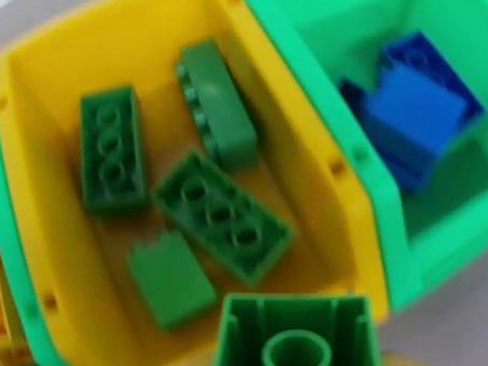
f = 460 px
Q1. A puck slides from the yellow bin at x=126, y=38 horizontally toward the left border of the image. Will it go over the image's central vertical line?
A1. no

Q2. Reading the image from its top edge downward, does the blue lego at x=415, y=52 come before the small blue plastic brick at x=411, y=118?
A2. yes

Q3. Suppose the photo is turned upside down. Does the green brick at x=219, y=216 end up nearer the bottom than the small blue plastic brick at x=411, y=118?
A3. no

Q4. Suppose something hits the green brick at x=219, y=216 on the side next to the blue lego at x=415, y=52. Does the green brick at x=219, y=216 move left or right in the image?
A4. left

